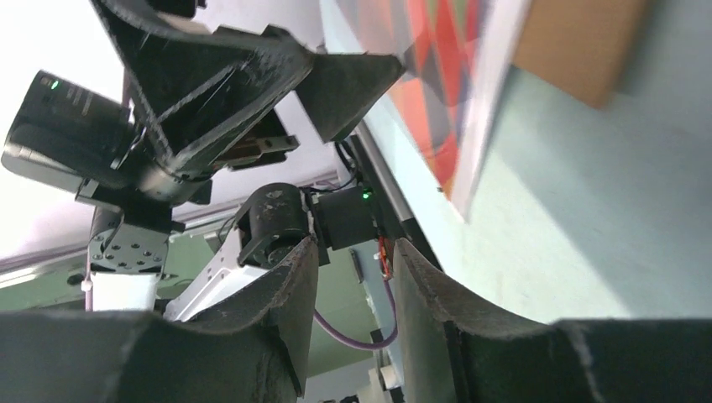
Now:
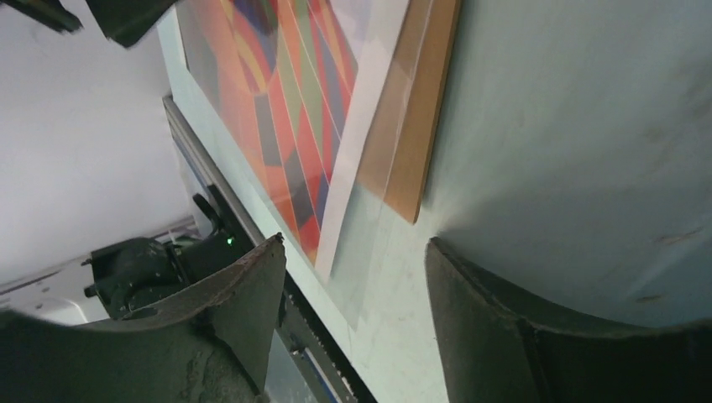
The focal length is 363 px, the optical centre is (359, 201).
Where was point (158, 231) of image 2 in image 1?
[305, 182]
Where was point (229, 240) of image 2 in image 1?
[365, 195]
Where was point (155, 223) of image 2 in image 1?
[304, 174]
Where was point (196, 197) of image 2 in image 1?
[336, 147]
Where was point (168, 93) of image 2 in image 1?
[321, 41]
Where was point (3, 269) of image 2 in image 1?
hidden
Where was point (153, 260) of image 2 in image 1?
[289, 205]
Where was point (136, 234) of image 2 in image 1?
[286, 183]
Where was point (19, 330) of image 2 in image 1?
on the gripper
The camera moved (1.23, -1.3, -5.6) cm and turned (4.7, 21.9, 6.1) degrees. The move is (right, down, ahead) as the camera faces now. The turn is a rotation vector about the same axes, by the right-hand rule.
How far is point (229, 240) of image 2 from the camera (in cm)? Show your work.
In image 1: (365, 195)
Lens distortion: small
With the camera's turn undone = (365, 195) rotated by (-4.7, -21.9, -6.1) degrees = (221, 233)
Disparity in x = 221 - 229 = -8 px, too small to triangulate
Estimated depth ≈ 41.5 cm
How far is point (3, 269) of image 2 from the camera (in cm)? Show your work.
In image 1: hidden, so can't triangulate
Estimated depth ≈ 60.2 cm
